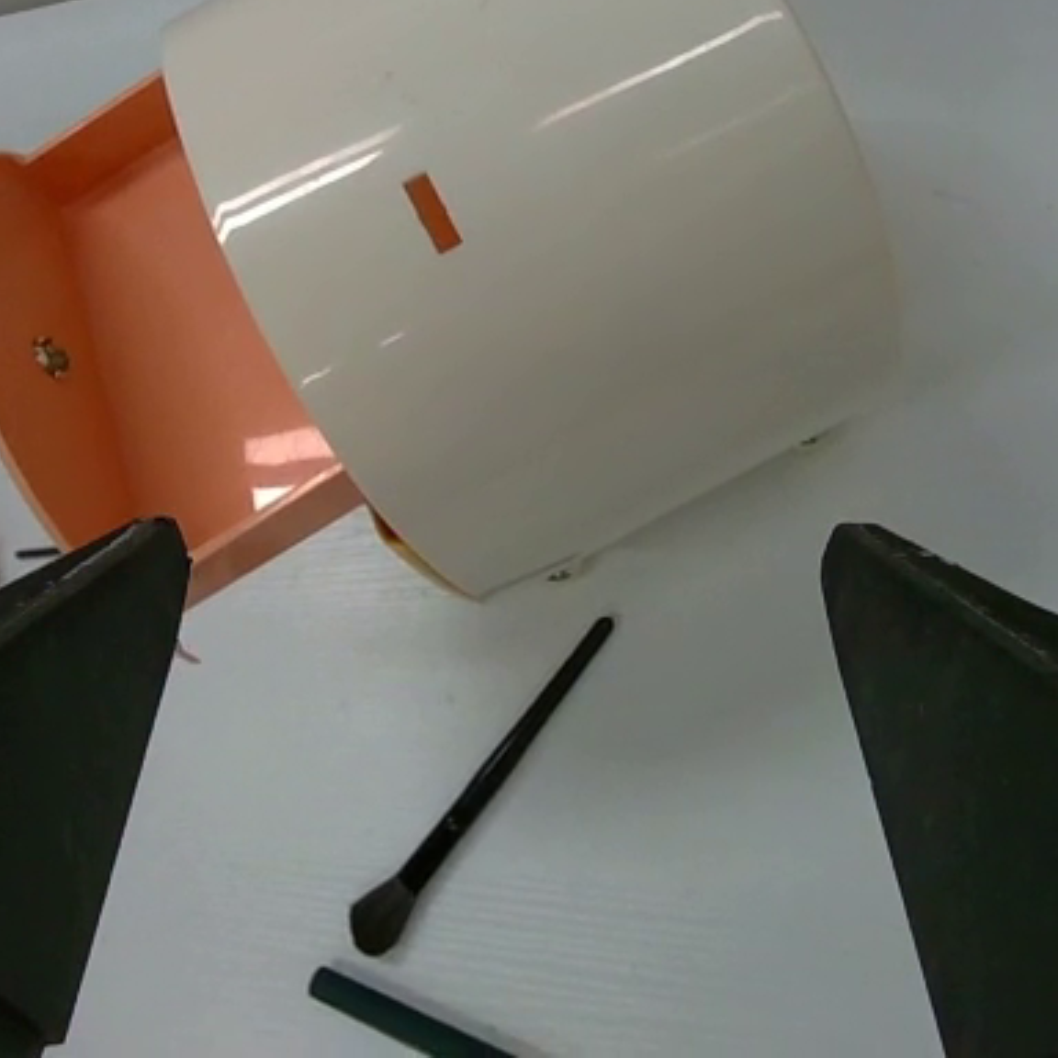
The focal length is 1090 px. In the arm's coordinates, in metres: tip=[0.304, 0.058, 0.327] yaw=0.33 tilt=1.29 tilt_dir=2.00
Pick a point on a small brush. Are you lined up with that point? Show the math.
Small brush: at (381, 913)
Spot straight below the gripper: (773, 761)
Error right in the picture ≈ -0.165 m
Error up in the picture ≈ -0.057 m
Picture right, in the arm's axes = (cos(yaw), sin(yaw)) = (cos(0.33), sin(0.33)) = (0.946, 0.324)
Picture up, in the arm's axes = (-sin(yaw), cos(yaw)) = (-0.324, 0.946)
Move = error right * picture right + error up * picture up = -0.165 * (0.946, 0.324) + (-0.057) * (-0.324, 0.946) = (-0.138, -0.107) m
Goal = tip + move = (0.304, 0.058) + (-0.138, -0.107) = (0.166, -0.049) m
Distance to move = sqrt((-0.138)^2 + (-0.107)^2) = 0.175 m
Lined up (within 0.02 m)? 0.175 >= 0.02, so no
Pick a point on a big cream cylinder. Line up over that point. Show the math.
Big cream cylinder: at (522, 147)
Spot straight below the gripper: (773, 761)
Error right in the picture ≈ -0.024 m
Error up in the picture ≈ 0.135 m
Picture right, in the arm's axes = (cos(yaw), sin(yaw)) = (cos(0.33), sin(0.33)) = (0.946, 0.324)
Picture up, in the arm's axes = (-sin(yaw), cos(yaw)) = (-0.324, 0.946)
Move = error right * picture right + error up * picture up = -0.024 * (0.946, 0.324) + 0.135 * (-0.324, 0.946) = (-0.066, 0.120) m
Goal = tip + move = (0.304, 0.058) + (-0.066, 0.120) = (0.238, 0.178) m
Distance to move = sqrt((-0.066)^2 + 0.120^2) = 0.137 m
Lined up before the move (within 0.02 m)? 0.137 >= 0.02, so no
